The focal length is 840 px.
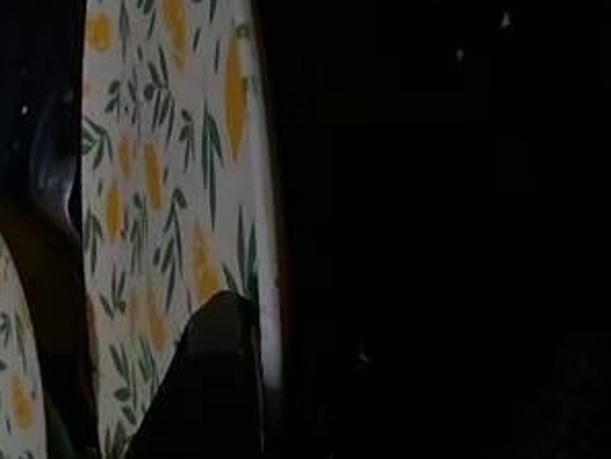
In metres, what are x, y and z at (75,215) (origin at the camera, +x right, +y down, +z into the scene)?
(-0.065, -0.004, 0.228)

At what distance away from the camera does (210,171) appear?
0.132 meters

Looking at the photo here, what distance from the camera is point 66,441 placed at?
211 mm

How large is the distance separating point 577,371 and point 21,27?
26.5cm

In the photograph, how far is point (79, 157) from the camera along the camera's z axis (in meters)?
0.225

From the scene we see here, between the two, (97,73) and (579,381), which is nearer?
(579,381)

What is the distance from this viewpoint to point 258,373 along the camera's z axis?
0.082 meters

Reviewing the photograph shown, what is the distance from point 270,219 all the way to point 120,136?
0.385 feet

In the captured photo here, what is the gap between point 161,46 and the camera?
0.162 metres

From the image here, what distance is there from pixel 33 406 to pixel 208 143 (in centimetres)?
11.0

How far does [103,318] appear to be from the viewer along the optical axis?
0.651 feet

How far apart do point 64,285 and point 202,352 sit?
147mm

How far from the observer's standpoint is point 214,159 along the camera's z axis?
0.129 metres

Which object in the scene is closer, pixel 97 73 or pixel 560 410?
pixel 560 410

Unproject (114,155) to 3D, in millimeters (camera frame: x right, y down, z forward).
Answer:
(-47, -18, 197)

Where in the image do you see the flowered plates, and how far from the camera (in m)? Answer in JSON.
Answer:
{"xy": [163, 116], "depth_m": 0.162}

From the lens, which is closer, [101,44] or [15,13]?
[101,44]

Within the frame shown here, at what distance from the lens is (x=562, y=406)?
12.4 centimetres
